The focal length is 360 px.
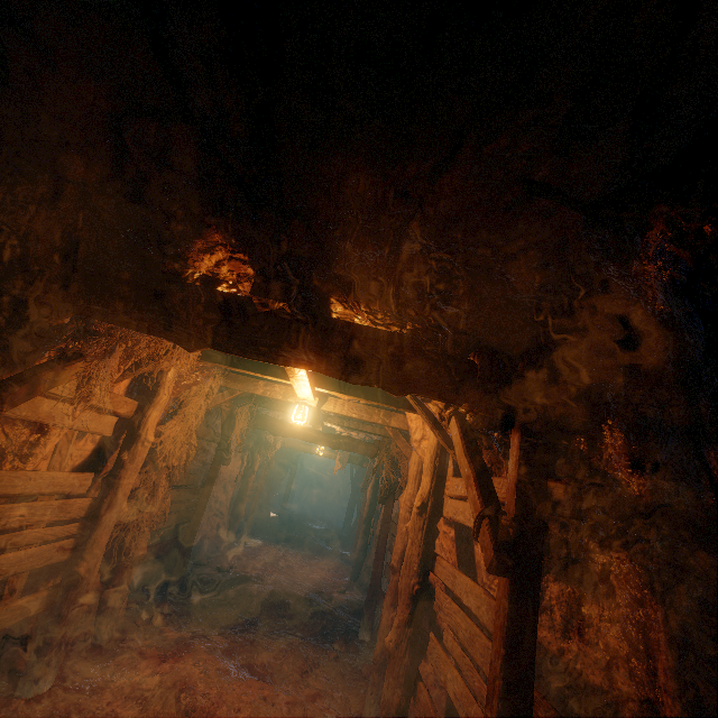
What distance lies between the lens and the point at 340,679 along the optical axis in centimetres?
583

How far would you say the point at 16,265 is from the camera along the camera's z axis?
2455 millimetres

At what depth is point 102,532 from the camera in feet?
15.1

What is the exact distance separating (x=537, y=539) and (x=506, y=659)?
0.72 meters

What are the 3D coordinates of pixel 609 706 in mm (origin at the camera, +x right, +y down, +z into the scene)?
(1608, 2227, 2303)

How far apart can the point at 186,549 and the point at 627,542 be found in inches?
330

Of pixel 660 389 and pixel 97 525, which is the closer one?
pixel 660 389

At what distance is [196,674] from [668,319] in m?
6.57

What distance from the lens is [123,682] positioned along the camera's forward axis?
15.0 ft

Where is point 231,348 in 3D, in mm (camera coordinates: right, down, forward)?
(-894, -75, 2521)

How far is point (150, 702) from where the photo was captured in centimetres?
430

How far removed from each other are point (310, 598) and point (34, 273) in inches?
350

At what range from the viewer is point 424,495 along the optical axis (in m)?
4.92

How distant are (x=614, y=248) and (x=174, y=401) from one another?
640 centimetres

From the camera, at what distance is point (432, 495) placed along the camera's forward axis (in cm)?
489

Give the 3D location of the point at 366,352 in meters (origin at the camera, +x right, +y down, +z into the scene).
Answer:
(0.05, -0.04, 2.42)

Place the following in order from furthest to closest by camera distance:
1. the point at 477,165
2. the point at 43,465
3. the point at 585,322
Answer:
the point at 43,465, the point at 585,322, the point at 477,165

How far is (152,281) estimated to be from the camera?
3.21m

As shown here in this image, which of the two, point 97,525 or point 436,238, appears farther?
point 97,525

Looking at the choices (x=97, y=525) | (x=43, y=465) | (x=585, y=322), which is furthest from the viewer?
(x=97, y=525)

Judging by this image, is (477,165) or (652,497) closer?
(477,165)

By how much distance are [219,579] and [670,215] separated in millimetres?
10596

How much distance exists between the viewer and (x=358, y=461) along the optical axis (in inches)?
585
